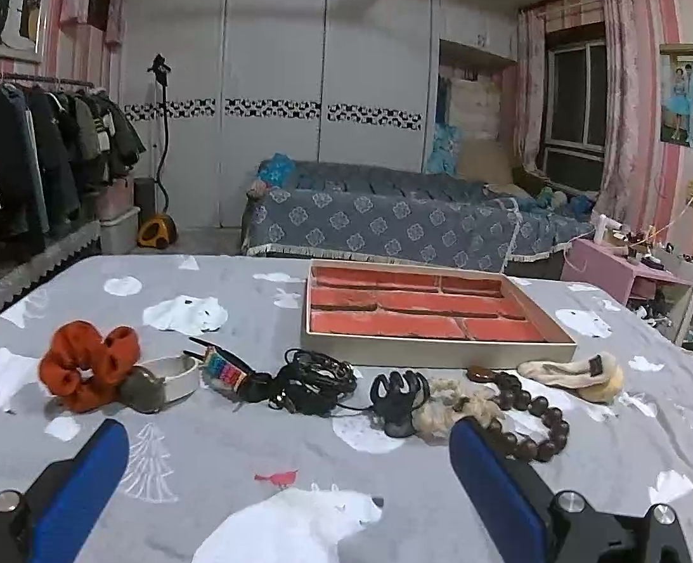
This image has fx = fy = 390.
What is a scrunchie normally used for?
It is used to tie back hair.
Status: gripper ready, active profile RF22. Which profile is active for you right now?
RF22
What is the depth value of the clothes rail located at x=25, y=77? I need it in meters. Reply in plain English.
Depth: 1.32 meters.
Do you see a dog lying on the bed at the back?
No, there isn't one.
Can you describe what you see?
I see a bedroom with a row of small accessories and a shallow divided box on a grey patterned cloth in front of me, with a bed, wardrobe and clothes rack behind.
